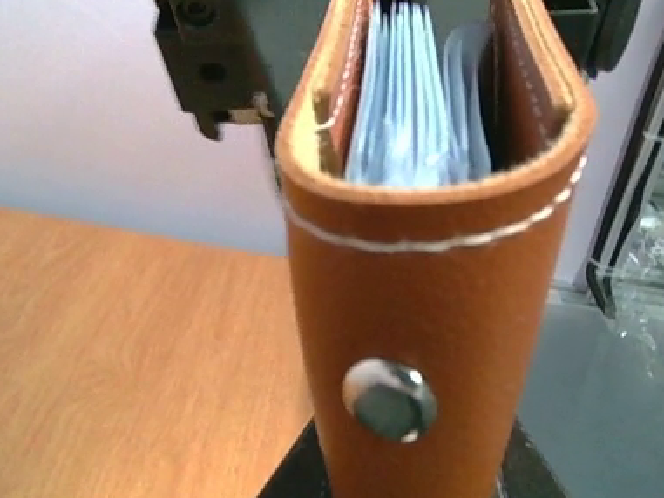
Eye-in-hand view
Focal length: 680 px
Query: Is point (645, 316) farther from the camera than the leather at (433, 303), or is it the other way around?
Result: point (645, 316)
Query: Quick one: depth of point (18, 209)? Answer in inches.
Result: 31.8 in
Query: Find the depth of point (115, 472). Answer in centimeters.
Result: 51.9 cm
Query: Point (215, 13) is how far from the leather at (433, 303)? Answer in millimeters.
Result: 114 mm
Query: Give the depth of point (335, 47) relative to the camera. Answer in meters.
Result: 0.064 m
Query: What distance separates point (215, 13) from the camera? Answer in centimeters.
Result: 14.1 cm
